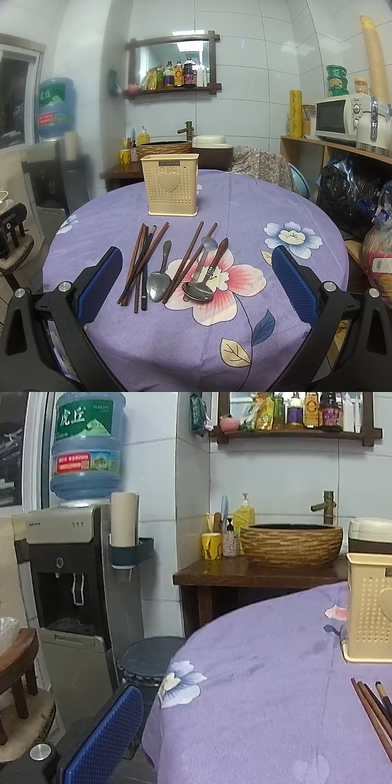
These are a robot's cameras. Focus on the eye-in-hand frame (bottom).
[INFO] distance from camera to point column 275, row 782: 9.5 inches
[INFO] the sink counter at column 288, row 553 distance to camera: 39.7 inches
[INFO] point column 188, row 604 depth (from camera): 48.7 inches
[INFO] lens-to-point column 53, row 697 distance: 24.3 inches
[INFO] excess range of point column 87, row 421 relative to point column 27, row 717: 15.4 inches
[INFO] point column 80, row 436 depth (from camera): 36.0 inches
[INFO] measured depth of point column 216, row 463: 56.3 inches
